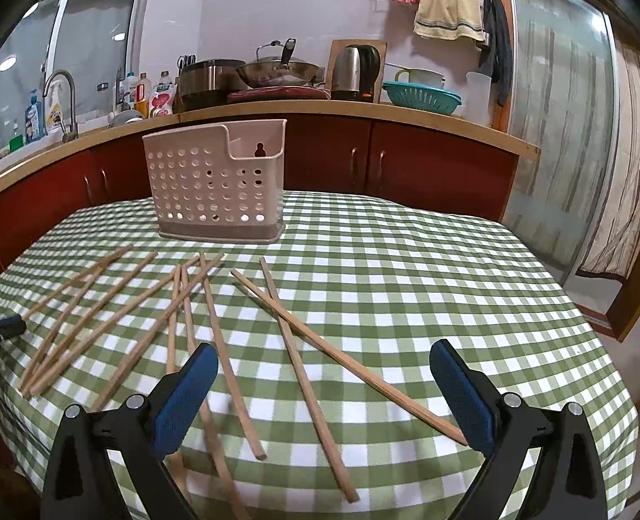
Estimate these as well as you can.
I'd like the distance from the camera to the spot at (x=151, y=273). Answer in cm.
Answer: around 25.5cm
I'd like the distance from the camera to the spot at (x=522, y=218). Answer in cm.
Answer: around 110.8cm
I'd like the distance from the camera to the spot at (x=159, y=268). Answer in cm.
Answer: around 26.4cm
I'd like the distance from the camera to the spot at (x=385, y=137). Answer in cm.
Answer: around 58.1cm
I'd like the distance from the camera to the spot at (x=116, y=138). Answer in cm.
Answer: around 58.5cm
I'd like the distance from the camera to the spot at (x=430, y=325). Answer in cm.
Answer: around 21.0cm
